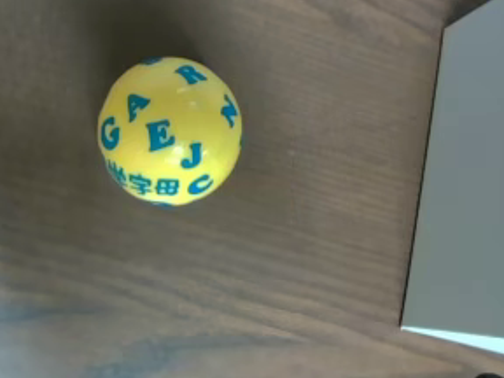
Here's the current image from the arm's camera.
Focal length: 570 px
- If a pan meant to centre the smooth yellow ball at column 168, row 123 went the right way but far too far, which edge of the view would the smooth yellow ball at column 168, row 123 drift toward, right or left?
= right
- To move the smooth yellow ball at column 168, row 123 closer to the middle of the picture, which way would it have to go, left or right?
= right
